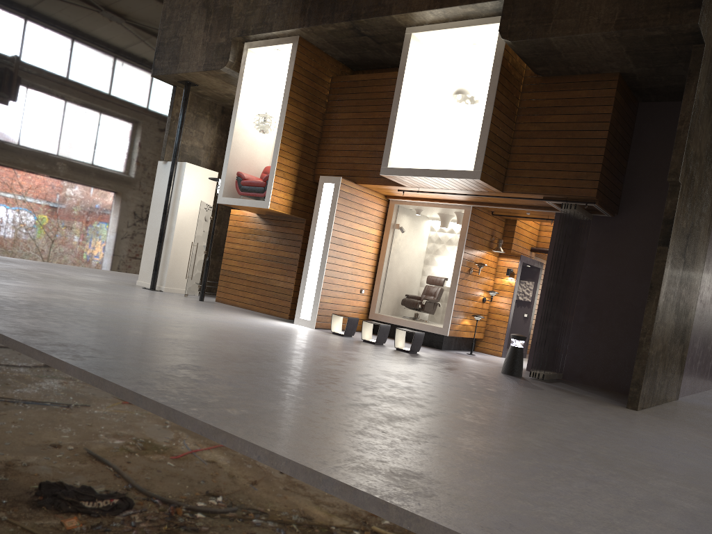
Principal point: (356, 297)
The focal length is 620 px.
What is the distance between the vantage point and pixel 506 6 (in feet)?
30.9

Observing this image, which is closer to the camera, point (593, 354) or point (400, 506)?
point (400, 506)

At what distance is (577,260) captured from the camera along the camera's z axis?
10.7 metres

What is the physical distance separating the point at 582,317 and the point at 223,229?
10.1 m

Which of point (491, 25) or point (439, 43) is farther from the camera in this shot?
point (439, 43)

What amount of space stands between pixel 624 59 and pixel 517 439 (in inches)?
266

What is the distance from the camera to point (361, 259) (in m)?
13.2

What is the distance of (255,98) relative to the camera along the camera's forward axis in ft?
44.7

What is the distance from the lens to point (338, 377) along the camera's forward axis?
685 cm

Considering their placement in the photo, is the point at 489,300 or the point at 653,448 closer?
the point at 653,448

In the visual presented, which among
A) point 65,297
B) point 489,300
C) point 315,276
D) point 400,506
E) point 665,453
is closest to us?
point 400,506

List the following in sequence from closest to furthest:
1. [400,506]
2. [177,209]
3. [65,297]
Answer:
1. [400,506]
2. [65,297]
3. [177,209]

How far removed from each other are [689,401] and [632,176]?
428 centimetres

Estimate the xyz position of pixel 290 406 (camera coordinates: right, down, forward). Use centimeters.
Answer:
(-52, 87, 496)

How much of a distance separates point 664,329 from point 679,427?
6.31ft

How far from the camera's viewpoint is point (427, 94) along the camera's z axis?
461 inches

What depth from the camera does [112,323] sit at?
7.88 metres

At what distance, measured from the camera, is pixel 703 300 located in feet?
39.8

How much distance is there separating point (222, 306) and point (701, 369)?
10.7 m

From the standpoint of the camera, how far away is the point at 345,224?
12.6m

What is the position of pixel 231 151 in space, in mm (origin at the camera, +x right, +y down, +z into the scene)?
(-2701, -3157, 13328)

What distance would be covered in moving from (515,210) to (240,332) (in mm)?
6192

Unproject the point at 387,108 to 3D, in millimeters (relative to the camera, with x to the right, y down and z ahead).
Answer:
(635, -3791, 12354)
